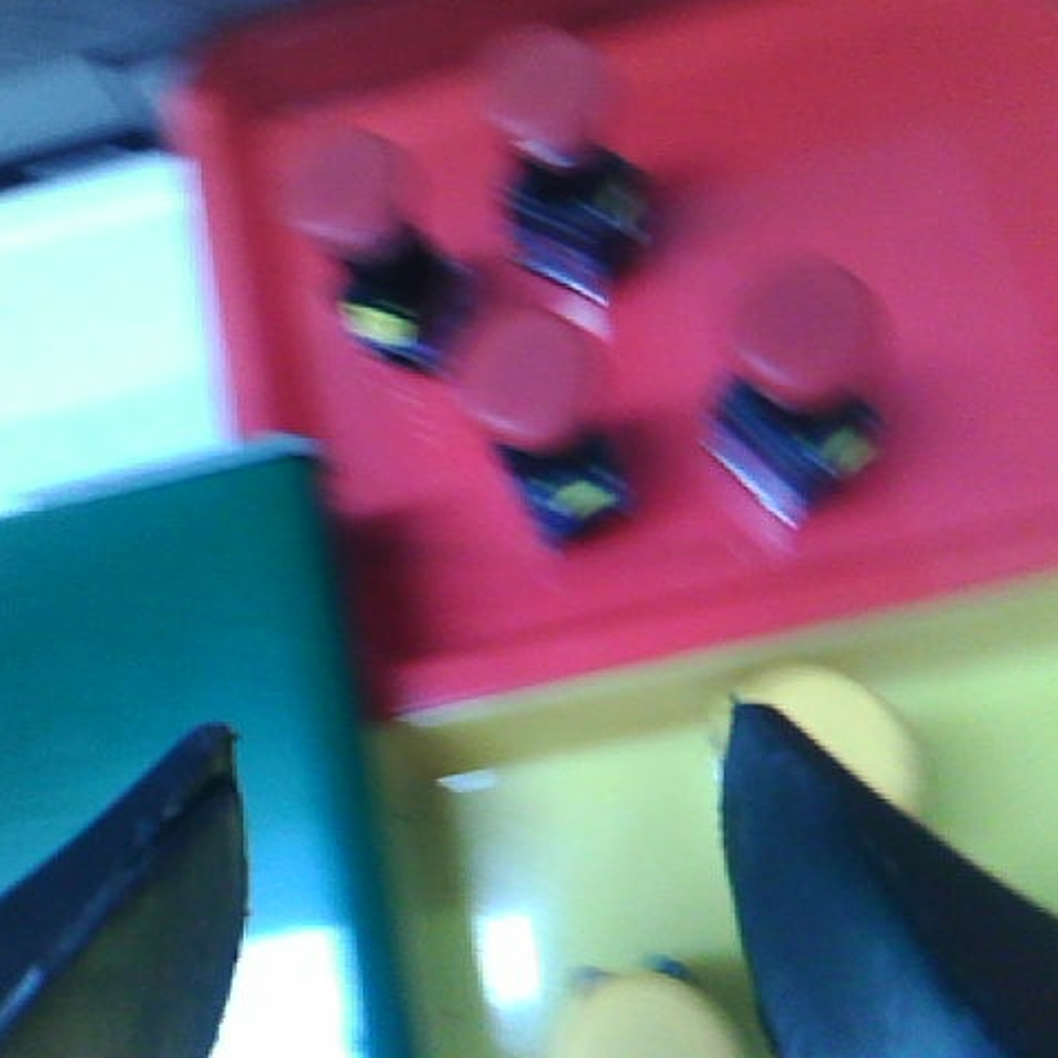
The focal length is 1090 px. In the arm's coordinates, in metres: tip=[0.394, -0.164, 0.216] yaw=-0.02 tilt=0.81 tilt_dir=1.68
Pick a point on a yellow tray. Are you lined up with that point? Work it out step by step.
Yellow tray: at (550, 813)
Spot straight below the gripper: (603, 933)
Error right in the picture ≈ -0.013 m
Error up in the picture ≈ 0.032 m
Picture right, in the arm's axes = (cos(yaw), sin(yaw)) = (cos(-0.02), sin(-0.02)) = (1.000, -0.020)
Picture up, in the arm's axes = (-sin(yaw), cos(yaw)) = (0.020, 1.000)
Move = error right × picture right + error up × picture up = -0.013 × (1.000, -0.020) + 0.032 × (0.020, 1.000) = (-0.012, 0.032) m
Goal = tip + move = (0.394, -0.164) + (-0.012, 0.032) = (0.382, -0.132) m
Length of the move = √((-0.012)² + 0.032²) = 0.034 m
Lined up (within 0.02 m)? 0.034 ≥ 0.02, so no
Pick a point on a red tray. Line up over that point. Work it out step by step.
Red tray: at (981, 151)
Spot straight below the gripper: (603, 933)
Error right in the picture ≈ 0.142 m
Error up in the picture ≈ 0.239 m
Picture right, in the arm's axes = (cos(yaw), sin(yaw)) = (cos(-0.02), sin(-0.02)) = (1.000, -0.020)
Picture up, in the arm's axes = (-sin(yaw), cos(yaw)) = (0.020, 1.000)
Move = error right × picture right + error up × picture up = 0.142 × (1.000, -0.020) + 0.239 × (0.020, 1.000) = (0.147, 0.236) m
Goal = tip + move = (0.394, -0.164) + (0.147, 0.236) = (0.541, 0.072) m
Length of the move = √(0.147² + 0.236²) = 0.278 m
Lined up already (within 0.02 m)? 0.278 ≥ 0.02, so no
